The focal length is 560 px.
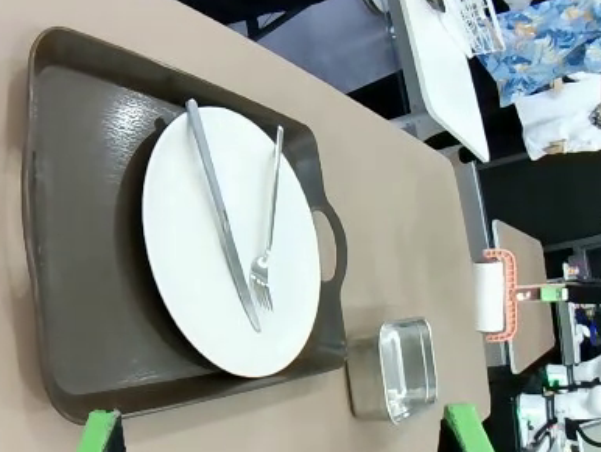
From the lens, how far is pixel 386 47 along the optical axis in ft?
11.822

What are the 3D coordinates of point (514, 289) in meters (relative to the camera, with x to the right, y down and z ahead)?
(0.317, 0.089, 0.793)

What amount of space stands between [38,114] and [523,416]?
2117 millimetres

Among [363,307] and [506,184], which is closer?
[363,307]

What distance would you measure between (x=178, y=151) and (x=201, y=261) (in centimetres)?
9.6

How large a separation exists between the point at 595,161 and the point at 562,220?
53.6 cm

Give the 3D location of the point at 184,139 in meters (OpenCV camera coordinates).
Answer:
(-0.101, -0.076, 0.485)

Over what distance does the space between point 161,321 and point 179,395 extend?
0.210 feet

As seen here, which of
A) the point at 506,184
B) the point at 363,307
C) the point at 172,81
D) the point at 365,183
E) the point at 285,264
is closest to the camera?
the point at 172,81

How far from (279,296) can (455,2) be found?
1548 mm

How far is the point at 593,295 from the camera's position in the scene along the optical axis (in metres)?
0.754

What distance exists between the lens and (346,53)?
3.037 meters

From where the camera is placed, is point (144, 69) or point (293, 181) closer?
point (144, 69)

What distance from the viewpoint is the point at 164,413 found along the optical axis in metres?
0.422

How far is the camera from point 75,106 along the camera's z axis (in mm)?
412

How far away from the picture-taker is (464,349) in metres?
1.092

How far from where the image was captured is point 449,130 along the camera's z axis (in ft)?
4.574

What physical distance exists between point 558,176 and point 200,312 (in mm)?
4256

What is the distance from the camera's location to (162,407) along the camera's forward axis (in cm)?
38.2

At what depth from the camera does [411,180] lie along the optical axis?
1.013 metres

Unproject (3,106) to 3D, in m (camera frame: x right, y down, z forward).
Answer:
(-0.208, -0.087, 0.357)

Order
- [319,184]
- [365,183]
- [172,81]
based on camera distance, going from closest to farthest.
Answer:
1. [172,81]
2. [319,184]
3. [365,183]

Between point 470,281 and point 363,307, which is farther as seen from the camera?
point 470,281
